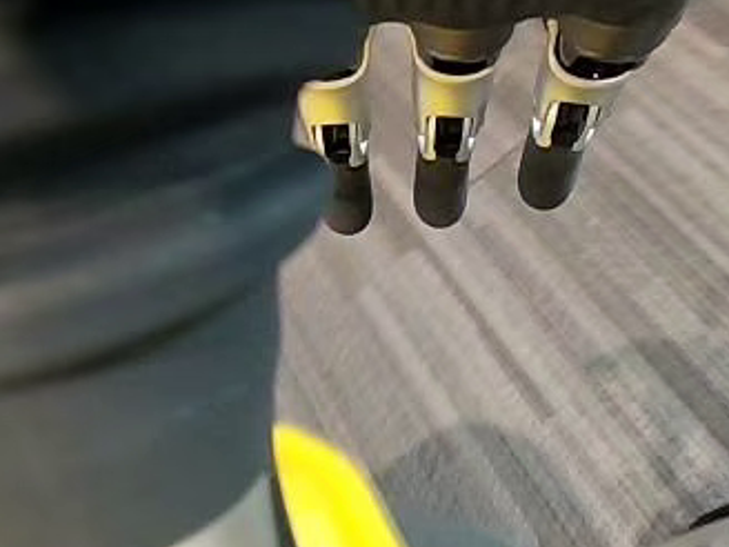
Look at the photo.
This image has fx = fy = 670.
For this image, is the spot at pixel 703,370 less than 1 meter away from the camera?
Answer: yes
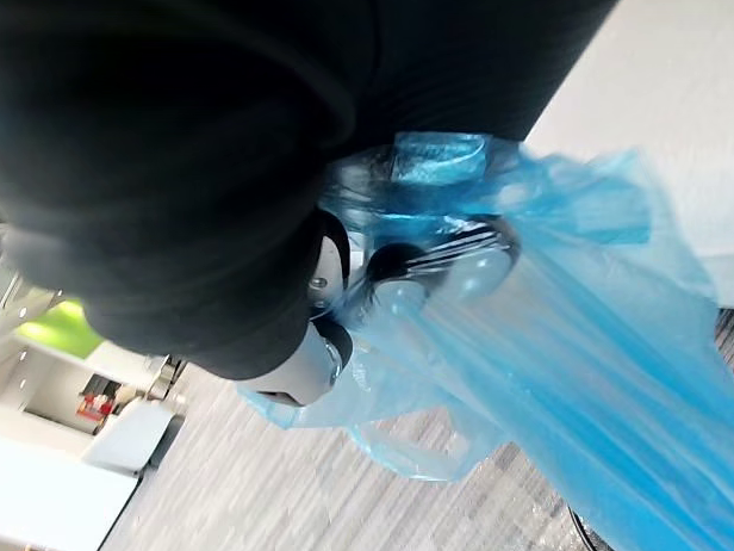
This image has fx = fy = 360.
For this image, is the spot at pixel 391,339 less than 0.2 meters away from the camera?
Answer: yes
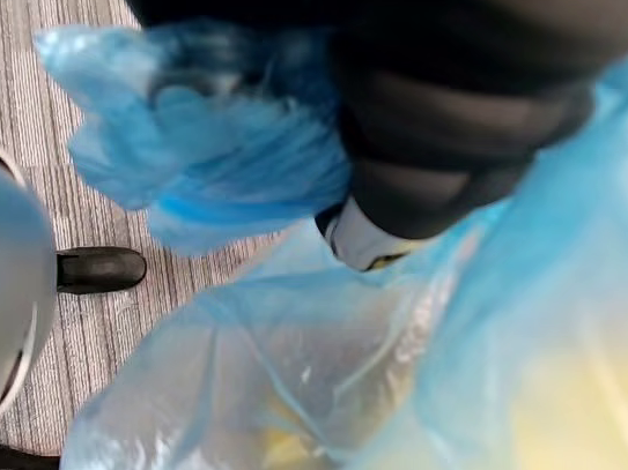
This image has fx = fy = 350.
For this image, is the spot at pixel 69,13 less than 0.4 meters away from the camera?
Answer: no
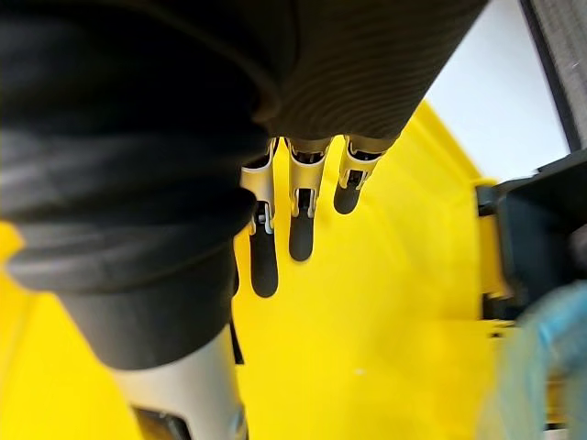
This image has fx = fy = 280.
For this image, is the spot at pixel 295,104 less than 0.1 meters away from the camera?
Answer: yes
